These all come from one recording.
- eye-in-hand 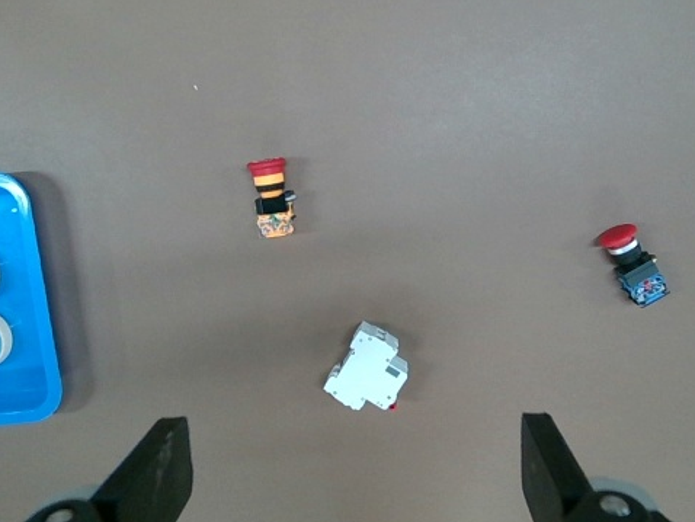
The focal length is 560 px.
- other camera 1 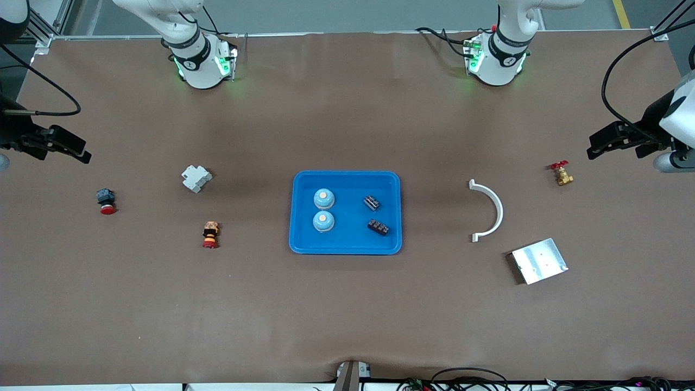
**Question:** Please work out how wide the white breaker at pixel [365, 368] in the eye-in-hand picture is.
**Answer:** 6.6 centimetres

